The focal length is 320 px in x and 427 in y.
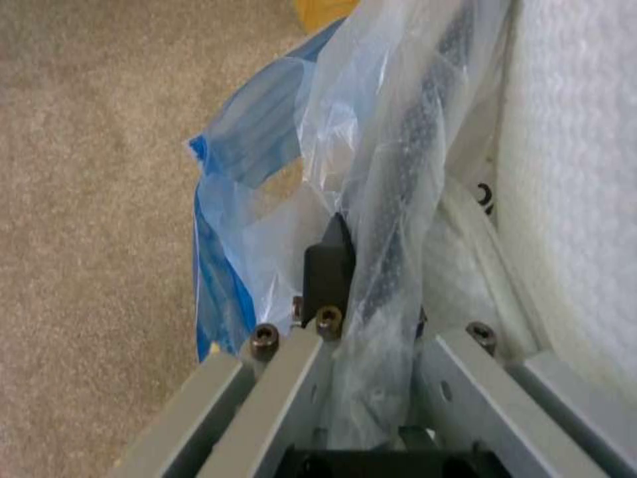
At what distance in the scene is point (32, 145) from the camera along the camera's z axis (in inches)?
16.13

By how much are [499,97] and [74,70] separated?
0.538 metres

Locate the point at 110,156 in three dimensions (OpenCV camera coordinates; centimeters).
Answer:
(-27.6, -8.4, 42.8)

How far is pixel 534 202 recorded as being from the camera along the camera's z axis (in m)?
0.112

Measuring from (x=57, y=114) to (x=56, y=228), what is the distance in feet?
0.402

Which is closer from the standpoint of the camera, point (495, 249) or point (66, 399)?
point (495, 249)

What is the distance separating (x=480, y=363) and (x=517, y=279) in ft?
0.155

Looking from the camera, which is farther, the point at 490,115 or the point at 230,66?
the point at 230,66

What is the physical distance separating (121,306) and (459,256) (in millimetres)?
399

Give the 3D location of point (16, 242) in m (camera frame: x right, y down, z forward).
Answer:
(-0.356, 0.002, 0.380)

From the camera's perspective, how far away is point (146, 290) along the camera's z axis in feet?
1.308

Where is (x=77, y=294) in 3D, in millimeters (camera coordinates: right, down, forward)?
(-285, 48, 381)

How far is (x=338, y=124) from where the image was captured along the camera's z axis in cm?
14.8

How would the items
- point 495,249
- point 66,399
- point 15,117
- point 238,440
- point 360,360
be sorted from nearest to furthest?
1. point 238,440
2. point 360,360
3. point 495,249
4. point 66,399
5. point 15,117

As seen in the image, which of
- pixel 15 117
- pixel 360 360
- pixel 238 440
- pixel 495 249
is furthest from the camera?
pixel 15 117

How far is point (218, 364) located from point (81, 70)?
1.689ft

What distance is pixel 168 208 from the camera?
1.407ft

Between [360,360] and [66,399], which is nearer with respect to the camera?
[360,360]

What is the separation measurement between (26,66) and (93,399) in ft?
1.143

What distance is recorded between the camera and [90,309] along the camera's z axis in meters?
0.380

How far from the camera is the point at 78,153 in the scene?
420 millimetres

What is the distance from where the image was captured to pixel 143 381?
0.374 m

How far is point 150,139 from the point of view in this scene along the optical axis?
0.446m
